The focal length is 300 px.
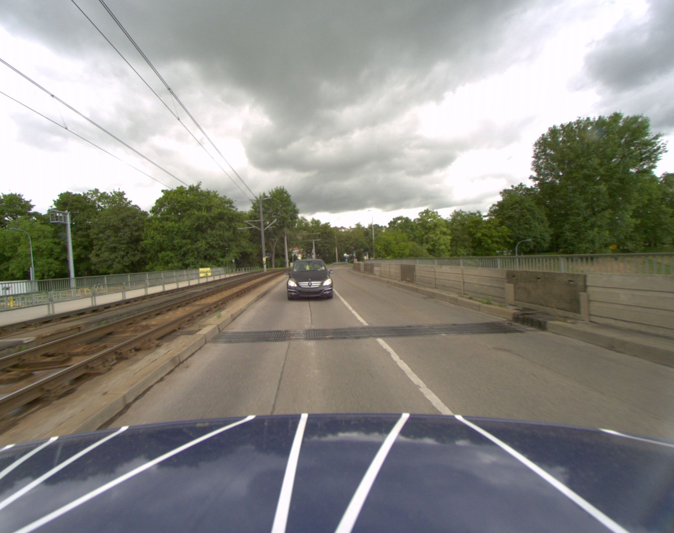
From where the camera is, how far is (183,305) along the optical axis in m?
10.4

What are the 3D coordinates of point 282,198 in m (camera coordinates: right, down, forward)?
(-11.54, -13.92, 60.40)

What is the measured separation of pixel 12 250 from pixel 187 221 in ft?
105

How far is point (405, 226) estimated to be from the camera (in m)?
64.8

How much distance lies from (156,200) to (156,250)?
1000 centimetres

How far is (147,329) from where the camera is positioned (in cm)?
710

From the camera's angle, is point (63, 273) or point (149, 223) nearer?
point (149, 223)

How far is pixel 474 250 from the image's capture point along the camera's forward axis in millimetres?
74366

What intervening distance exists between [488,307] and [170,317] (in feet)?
29.7

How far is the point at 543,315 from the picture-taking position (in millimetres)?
6816

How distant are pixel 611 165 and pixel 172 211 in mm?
90224

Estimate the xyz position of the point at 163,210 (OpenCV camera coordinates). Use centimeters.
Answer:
(-2767, -888, 4465)

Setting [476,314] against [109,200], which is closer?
[476,314]

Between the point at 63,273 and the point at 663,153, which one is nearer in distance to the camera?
the point at 63,273

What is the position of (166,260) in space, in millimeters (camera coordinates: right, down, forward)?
(-25311, -896, 41781)

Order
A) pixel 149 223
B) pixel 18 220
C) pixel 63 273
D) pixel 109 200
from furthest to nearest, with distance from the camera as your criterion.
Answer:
1. pixel 109 200
2. pixel 63 273
3. pixel 18 220
4. pixel 149 223

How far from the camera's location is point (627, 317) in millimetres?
5176

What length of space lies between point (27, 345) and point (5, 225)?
79077mm

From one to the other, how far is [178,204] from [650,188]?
97401 millimetres

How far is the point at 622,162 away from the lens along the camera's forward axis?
73.7 meters

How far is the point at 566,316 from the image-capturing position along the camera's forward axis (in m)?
6.25

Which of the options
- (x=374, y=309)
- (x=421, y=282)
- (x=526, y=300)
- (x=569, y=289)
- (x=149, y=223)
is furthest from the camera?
(x=149, y=223)

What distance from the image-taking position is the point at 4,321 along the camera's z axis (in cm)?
946
